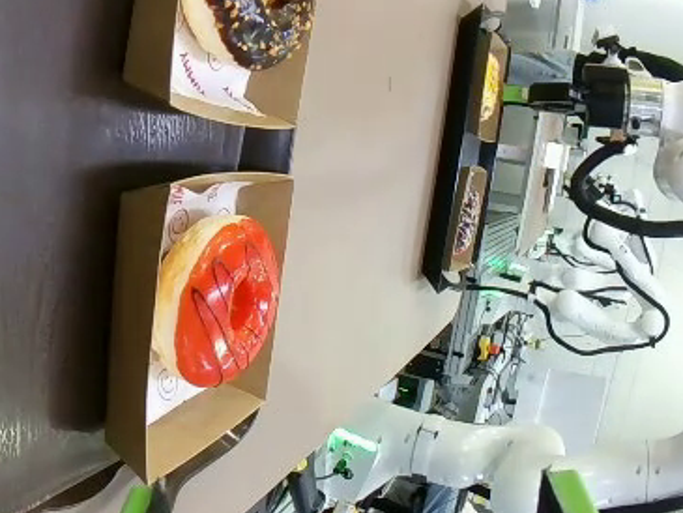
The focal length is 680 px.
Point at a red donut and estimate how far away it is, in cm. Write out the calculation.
Pixel: (217, 278)
Opposite edges: (209, 387), (224, 215)
Size in pixels = √((224 − 209)² + (387 − 215)²) = 173 px
Real size ≈ 9.0 cm
Depth = focal length × real size / size in pixels = 680 × 9.0 / 173 = 35.4 cm
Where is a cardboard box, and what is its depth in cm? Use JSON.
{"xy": [143, 221], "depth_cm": 27.7}
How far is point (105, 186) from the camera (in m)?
0.286
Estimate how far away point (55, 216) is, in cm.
26.1
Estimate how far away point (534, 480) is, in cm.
97.4
